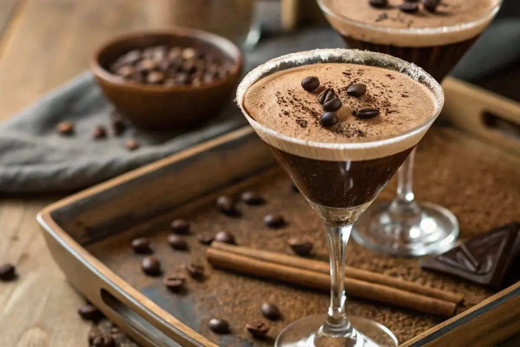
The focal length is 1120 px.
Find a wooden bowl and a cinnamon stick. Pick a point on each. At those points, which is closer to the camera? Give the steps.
Wooden bowl: at (166, 96), depth ≈ 79.8 cm
Cinnamon stick: at (349, 271), depth ≈ 65.4 cm
Compare the depths: 65.4 < 79.8
Answer: cinnamon stick
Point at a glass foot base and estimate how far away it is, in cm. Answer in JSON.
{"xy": [407, 230], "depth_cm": 71.7}
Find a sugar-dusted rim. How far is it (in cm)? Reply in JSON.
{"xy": [349, 59], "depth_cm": 59.6}
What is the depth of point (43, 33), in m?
1.002
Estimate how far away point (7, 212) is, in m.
0.746
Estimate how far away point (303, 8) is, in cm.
99.2
